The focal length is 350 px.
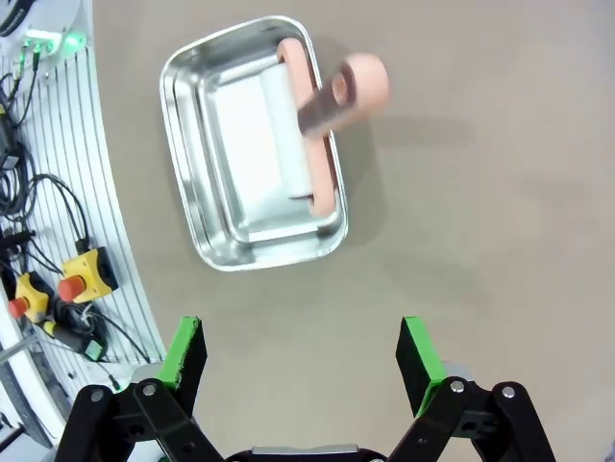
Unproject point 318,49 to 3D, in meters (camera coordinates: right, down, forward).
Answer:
(0.008, -0.165, 0.275)

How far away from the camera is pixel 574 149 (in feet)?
0.82

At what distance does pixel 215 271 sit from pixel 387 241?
16.9cm

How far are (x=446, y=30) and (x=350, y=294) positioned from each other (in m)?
0.26

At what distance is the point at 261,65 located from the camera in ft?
0.93

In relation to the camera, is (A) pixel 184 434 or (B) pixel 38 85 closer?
(A) pixel 184 434

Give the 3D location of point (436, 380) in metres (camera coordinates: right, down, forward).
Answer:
(0.041, 0.045, 0.099)

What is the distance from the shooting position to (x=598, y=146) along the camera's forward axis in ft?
0.80

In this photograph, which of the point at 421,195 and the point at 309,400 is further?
the point at 309,400

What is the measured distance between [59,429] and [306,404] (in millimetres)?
820

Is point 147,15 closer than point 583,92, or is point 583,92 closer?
point 583,92

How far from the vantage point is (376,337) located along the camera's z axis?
0.33 m

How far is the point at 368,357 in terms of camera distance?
1.086 feet

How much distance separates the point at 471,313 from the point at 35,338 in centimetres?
90.2

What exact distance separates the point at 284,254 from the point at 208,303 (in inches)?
5.10

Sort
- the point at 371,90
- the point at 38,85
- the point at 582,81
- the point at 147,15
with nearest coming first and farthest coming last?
the point at 371,90 < the point at 582,81 < the point at 147,15 < the point at 38,85

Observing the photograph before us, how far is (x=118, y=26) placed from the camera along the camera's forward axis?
0.980 ft

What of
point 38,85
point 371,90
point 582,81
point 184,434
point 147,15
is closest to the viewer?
point 184,434

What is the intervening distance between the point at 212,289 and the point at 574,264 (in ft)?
1.21

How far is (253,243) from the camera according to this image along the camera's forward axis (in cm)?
31.3

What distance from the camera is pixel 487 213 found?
0.920 feet

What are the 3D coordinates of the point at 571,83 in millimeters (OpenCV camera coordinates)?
(246, -144, 236)

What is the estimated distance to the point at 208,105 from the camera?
0.981 ft
